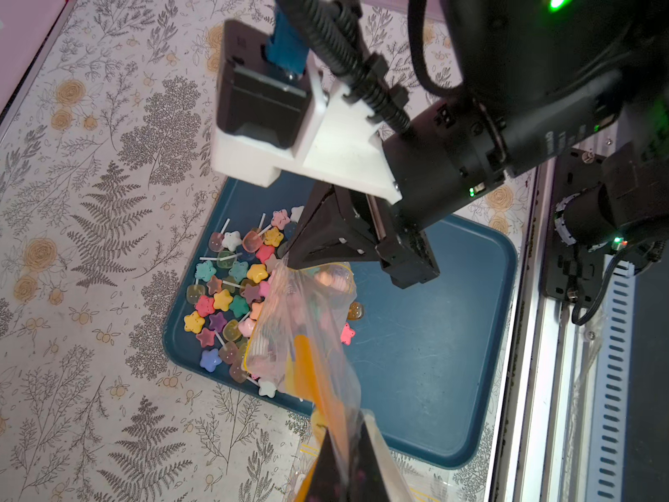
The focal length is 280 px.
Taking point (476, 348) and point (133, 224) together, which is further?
point (133, 224)

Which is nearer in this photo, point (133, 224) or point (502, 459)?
point (502, 459)

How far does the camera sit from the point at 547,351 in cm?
32.5

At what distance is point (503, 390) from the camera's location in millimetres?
318

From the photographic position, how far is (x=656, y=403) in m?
0.30

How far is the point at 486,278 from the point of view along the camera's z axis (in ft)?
1.13

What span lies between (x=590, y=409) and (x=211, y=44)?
0.67 m

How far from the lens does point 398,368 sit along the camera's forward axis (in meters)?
0.32

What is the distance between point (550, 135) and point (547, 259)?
0.27 m

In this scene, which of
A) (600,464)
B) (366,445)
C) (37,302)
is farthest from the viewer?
(37,302)

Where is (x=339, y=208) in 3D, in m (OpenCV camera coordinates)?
(0.003, -0.022, 0.159)

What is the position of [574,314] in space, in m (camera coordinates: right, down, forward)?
(0.290, 0.072, 0.319)

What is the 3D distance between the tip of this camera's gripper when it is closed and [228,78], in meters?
0.12

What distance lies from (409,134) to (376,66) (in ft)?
0.18

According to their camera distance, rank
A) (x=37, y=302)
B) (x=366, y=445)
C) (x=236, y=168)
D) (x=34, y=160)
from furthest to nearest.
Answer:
(x=34, y=160) > (x=37, y=302) > (x=236, y=168) > (x=366, y=445)

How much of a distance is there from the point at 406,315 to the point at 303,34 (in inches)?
11.71

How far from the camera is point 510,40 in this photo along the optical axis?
9.9 cm

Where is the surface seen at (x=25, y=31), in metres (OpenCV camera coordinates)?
(-0.432, -0.290, 0.429)

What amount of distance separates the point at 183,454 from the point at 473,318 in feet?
1.20

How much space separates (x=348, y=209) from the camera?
0.518 ft

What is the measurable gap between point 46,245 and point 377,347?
0.43 metres

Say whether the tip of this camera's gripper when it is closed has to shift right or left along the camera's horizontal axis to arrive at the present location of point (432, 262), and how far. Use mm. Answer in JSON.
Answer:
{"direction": "right", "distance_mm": 55}

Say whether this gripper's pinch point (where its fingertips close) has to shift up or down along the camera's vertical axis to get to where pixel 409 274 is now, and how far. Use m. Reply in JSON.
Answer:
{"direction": "up", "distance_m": 0.039}

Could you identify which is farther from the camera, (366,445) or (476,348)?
(476,348)

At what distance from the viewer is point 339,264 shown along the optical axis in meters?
0.21

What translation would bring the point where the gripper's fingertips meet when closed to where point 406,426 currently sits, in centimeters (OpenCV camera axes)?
(7.7, 13.6, 21.8)

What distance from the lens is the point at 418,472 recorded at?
0.30 m
